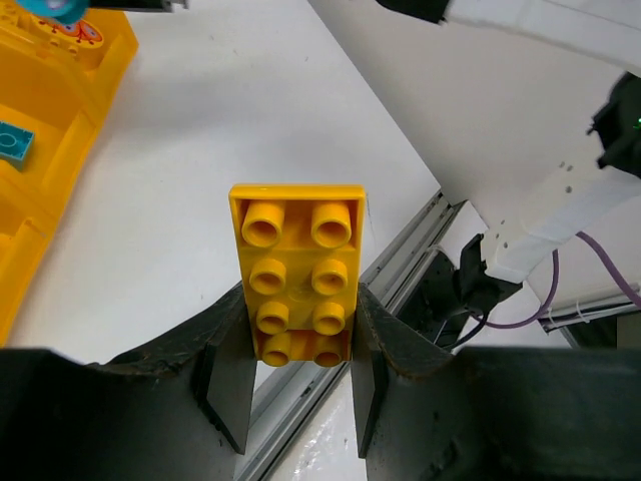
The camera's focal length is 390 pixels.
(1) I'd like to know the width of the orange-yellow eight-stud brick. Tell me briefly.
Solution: 3.2 centimeters
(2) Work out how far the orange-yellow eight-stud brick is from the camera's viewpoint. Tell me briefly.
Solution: 10.1 centimeters.
